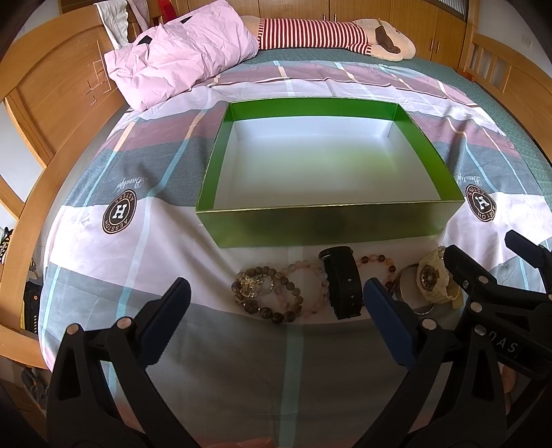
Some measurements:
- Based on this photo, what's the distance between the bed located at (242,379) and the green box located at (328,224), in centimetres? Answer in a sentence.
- From the bed located at (242,379) to the green box located at (328,224) it is 16.9 centimetres.
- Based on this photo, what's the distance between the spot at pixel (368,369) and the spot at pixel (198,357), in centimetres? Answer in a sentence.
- From the spot at pixel (368,369) to the spot at pixel (198,357) it is 16.4 centimetres.
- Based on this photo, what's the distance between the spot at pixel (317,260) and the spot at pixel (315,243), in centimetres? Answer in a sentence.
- From the spot at pixel (317,260) to the spot at pixel (315,243) it is 1.9 centimetres.
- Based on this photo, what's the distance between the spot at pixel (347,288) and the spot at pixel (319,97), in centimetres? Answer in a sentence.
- From the spot at pixel (347,288) to the spot at pixel (319,97) it is 26.3 centimetres.
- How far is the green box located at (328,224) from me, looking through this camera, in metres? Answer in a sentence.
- The green box located at (328,224) sits 0.190 metres from the camera.
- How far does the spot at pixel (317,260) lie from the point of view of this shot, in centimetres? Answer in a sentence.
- The camera is separated from the spot at pixel (317,260) by 21.8 centimetres.
